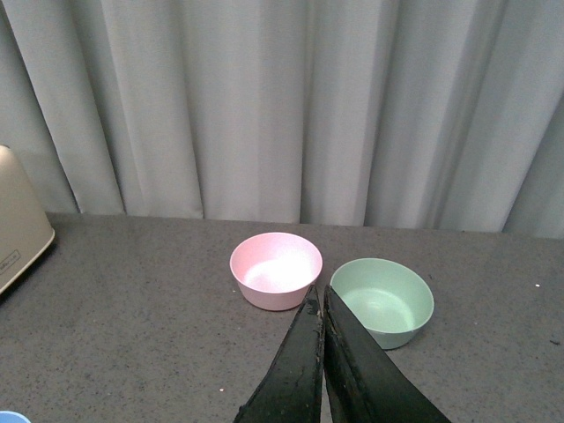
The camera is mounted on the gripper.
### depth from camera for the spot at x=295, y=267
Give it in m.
0.500 metres

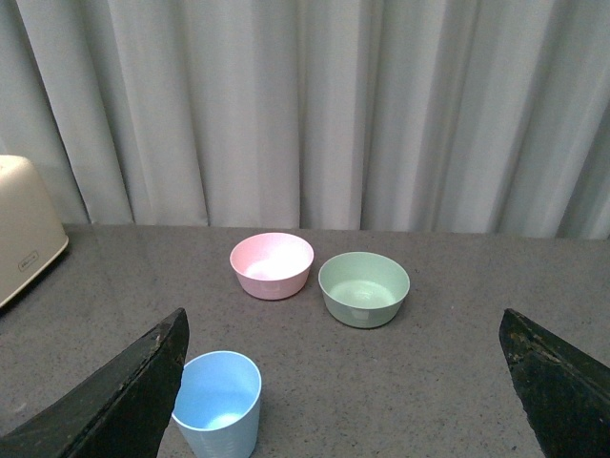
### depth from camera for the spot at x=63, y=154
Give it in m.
0.644 metres

